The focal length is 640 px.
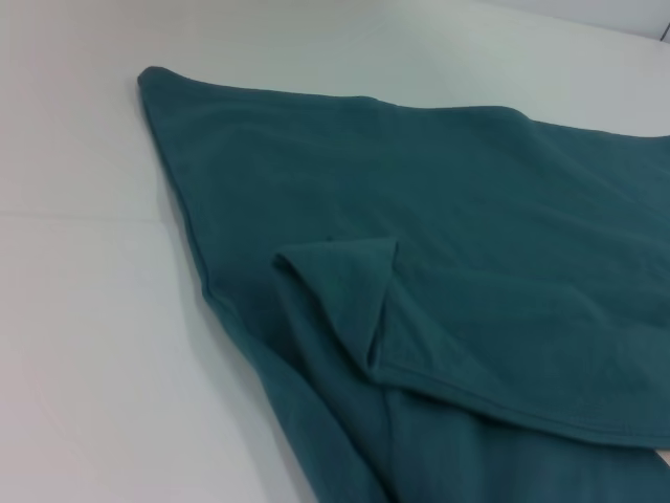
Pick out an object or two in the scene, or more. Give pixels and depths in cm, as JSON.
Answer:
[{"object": "shirt", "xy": [419, 294], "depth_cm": 33.2}]

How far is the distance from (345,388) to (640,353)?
0.582 feet

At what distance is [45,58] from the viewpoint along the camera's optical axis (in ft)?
1.449

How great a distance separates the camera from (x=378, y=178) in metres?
0.423

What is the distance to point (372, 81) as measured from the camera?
1.875ft

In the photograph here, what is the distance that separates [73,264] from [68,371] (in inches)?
2.48

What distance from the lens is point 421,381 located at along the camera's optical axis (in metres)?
0.278

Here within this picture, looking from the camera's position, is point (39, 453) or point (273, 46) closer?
point (39, 453)

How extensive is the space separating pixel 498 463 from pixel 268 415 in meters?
0.093

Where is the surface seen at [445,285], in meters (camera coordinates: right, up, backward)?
(0.064, -0.016, -0.346)

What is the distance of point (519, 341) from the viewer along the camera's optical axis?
0.323 meters

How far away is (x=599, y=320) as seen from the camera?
35.7cm

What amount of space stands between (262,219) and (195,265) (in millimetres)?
55

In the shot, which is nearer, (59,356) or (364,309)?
(59,356)

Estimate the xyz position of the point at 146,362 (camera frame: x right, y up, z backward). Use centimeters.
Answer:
(-7.2, -4.2, -25.4)

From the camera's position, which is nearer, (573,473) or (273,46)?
(573,473)

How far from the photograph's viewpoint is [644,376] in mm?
326

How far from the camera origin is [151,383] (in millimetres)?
246
